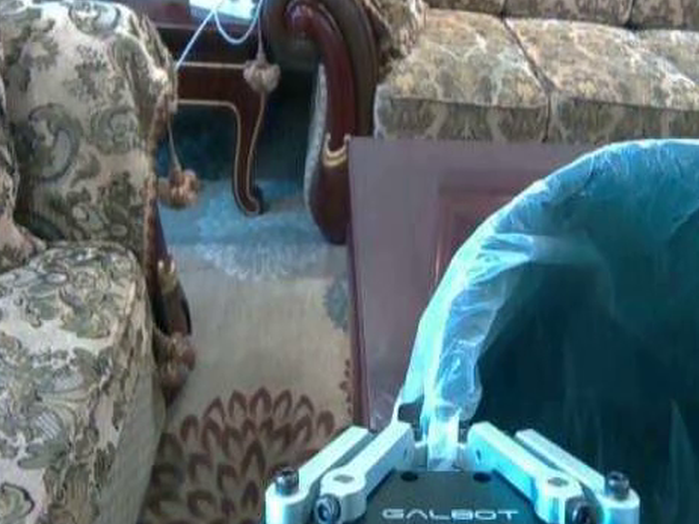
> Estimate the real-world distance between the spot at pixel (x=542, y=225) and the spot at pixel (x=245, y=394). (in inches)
44.7
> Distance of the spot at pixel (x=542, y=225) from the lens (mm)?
192
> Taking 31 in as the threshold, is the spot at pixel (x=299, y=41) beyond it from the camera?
Yes
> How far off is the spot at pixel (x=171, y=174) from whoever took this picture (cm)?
115.2
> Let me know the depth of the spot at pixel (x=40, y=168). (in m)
0.872
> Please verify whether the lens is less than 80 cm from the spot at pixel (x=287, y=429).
No
